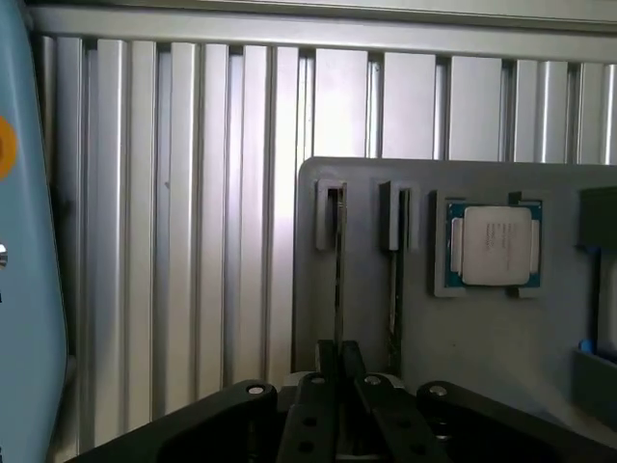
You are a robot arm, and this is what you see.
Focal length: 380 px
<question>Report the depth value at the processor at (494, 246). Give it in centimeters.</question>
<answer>20.0</answer>
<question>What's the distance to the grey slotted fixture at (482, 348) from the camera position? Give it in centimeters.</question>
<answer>21.4</answer>
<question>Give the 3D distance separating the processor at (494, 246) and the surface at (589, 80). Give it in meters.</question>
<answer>0.124</answer>
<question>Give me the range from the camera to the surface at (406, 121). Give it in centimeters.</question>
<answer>21.8</answer>
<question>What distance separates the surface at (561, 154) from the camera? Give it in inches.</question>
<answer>8.8</answer>
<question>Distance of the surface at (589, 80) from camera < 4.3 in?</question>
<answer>No.</answer>
